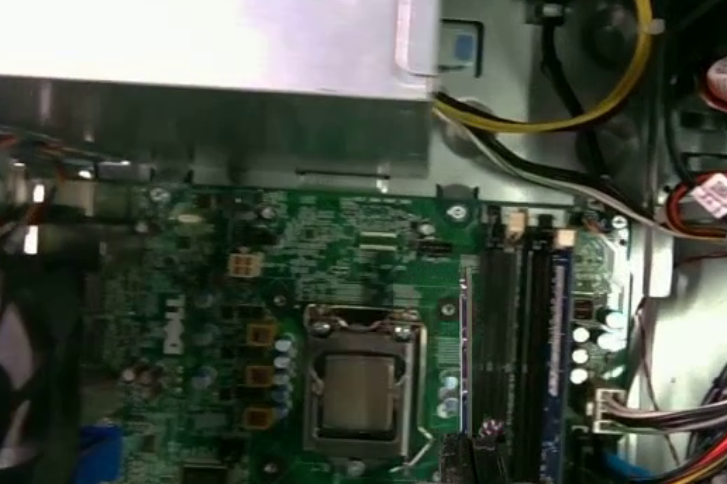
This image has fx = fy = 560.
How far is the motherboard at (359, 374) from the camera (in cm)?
24.7
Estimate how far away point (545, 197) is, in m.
0.26
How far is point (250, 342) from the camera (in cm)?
24.1
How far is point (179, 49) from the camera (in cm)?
10.7
